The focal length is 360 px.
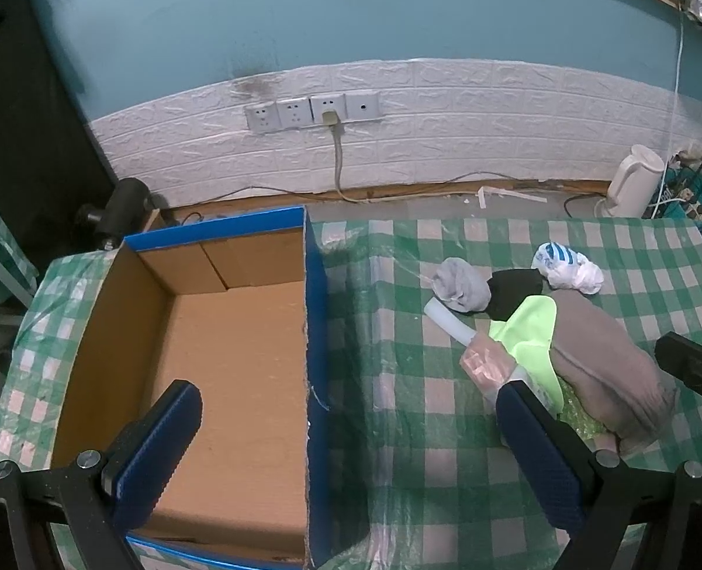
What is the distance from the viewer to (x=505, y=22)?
59.5 centimetres

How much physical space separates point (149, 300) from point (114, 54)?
72.7cm

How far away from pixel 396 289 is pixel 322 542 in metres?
0.258

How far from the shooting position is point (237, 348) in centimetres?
38.0

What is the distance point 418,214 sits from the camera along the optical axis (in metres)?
0.982

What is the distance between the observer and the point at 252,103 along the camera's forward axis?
0.789 meters

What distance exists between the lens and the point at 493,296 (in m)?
0.354

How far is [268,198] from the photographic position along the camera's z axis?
3.411 feet

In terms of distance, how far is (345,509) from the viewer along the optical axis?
26.5cm

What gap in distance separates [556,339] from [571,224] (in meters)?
0.189

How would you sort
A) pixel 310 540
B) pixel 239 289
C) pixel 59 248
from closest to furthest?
1. pixel 310 540
2. pixel 239 289
3. pixel 59 248

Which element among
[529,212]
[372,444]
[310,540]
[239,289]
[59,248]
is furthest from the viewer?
[529,212]

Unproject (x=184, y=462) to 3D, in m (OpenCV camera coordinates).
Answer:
(-0.169, 0.182, 0.305)

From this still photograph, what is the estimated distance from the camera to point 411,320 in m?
0.362

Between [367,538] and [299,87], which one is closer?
[367,538]

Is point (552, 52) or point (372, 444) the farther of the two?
point (552, 52)

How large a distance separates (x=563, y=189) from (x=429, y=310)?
0.932 m

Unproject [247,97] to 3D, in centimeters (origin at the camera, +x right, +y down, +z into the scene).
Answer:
(-25.5, -46.3, 77.6)

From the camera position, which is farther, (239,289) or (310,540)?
(239,289)

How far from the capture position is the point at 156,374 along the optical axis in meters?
0.364

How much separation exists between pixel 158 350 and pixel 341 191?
0.758 metres

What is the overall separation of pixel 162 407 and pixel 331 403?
26.0cm

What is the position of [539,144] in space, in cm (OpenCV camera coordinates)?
(53.9, -39.8, 86.7)
